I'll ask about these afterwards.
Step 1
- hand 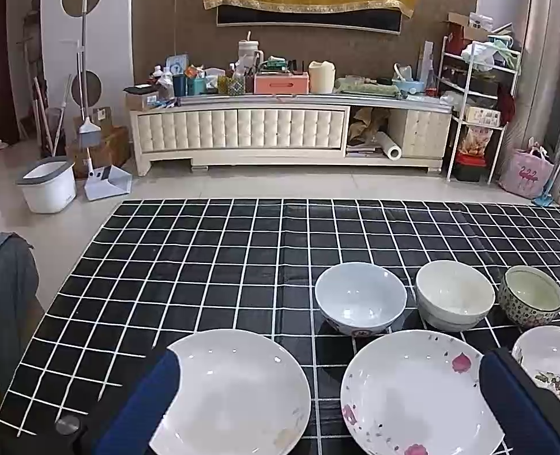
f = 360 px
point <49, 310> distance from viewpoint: 45.3 centimeters
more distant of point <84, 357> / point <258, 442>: point <84, 357>
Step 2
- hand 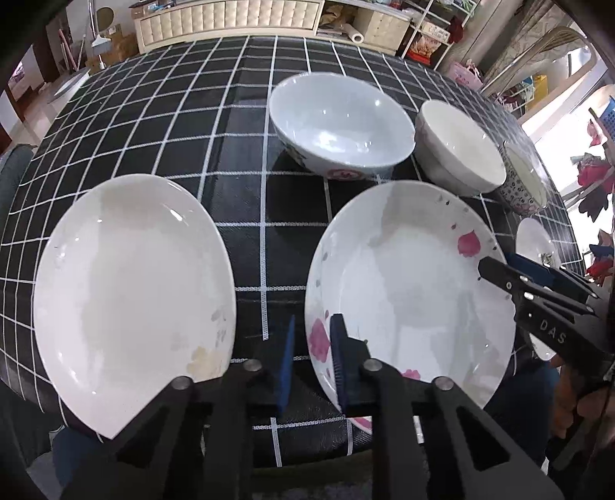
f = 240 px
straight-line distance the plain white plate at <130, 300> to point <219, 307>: 7.0 centimeters
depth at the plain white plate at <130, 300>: 12.2 centimeters
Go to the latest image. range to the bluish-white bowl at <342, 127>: 18.5 centimeters
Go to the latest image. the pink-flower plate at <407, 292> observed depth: 16.4 centimeters
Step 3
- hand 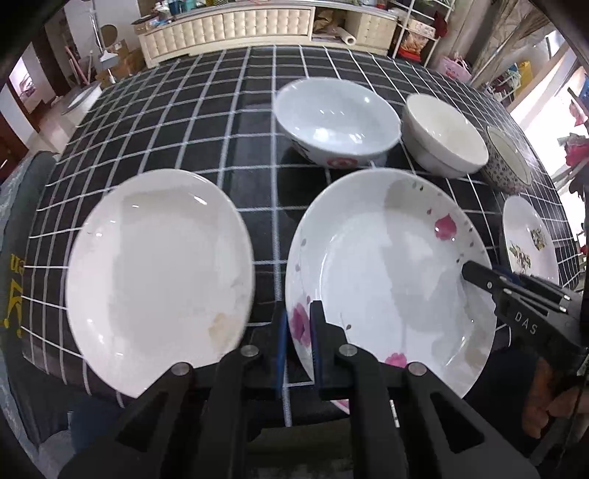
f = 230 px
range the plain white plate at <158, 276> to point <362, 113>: 23.9 centimeters
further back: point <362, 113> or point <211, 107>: point <211, 107>
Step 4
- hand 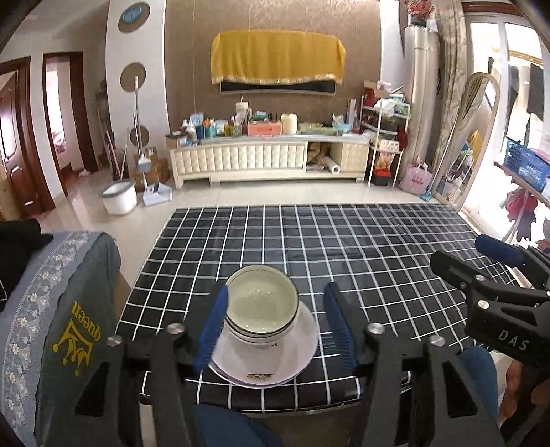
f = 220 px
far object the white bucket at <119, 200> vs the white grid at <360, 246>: the white bucket
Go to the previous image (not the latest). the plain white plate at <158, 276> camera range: 15.0 centimeters
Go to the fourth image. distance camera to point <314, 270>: 48.2 centimeters
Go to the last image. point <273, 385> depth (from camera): 23.8 centimeters
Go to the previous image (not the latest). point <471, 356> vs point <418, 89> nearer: point <471, 356>
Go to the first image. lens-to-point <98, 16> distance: 167.6 centimeters
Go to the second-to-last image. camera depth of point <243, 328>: 12.8 centimeters
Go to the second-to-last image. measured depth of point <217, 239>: 15.1 centimeters
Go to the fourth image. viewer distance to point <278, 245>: 55.3 centimeters
